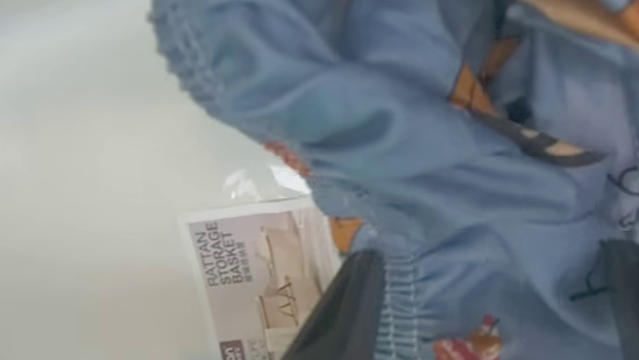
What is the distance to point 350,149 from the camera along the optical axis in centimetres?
8.5

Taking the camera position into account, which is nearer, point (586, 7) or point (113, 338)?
point (586, 7)

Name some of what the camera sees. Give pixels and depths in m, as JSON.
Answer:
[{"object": "label", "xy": [260, 295], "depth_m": 0.159}]

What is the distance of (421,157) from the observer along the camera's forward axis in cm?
8.4

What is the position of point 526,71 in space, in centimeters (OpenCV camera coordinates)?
(3.5, -1.9, 9.4)

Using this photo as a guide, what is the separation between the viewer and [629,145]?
0.306ft

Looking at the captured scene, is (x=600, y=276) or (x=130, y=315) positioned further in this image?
(x=130, y=315)

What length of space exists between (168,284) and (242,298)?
0.019m

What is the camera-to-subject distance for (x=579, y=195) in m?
0.087

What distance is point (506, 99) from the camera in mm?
97

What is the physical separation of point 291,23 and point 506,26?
0.040m

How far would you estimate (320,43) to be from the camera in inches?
3.21

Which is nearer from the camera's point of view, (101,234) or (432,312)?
(432,312)

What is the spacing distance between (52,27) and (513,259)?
4.73 inches

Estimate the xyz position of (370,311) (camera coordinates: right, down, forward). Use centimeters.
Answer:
(0.8, 2.1, 9.4)

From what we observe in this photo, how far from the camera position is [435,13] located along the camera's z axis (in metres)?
0.085

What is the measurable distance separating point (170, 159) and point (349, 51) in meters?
0.082

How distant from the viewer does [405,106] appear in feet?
0.268
